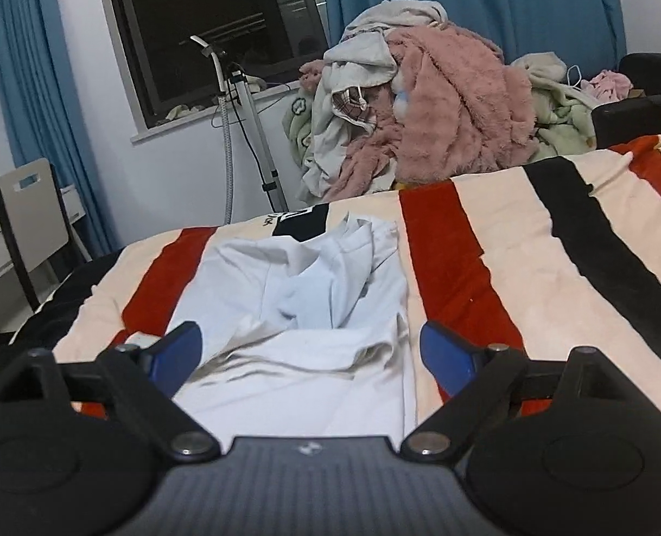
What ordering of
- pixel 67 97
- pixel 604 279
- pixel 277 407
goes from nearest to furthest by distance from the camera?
pixel 277 407, pixel 604 279, pixel 67 97

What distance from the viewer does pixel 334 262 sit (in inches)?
16.40

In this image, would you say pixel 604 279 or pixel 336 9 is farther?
pixel 336 9

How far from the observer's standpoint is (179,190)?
1780mm

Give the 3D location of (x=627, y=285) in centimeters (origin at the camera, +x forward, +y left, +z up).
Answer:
(34.0, -31.1, -2.6)

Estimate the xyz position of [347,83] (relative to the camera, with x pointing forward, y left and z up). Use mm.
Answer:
(1113, -53, 546)

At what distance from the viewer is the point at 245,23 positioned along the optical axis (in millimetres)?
1563

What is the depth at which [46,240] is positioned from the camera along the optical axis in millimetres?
1199

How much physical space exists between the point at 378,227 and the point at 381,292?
12.3 cm

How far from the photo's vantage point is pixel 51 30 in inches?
52.67

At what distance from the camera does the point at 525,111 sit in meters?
1.047

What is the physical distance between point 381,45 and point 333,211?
0.749 metres

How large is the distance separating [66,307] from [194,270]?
0.722 ft

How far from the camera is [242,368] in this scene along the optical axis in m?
0.344

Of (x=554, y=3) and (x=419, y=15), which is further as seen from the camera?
(x=554, y=3)

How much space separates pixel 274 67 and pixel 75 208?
113.8cm

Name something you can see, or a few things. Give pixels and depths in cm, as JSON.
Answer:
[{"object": "chair", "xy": [34, 226], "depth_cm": 113.2}]

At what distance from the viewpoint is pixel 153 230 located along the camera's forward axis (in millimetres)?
1864
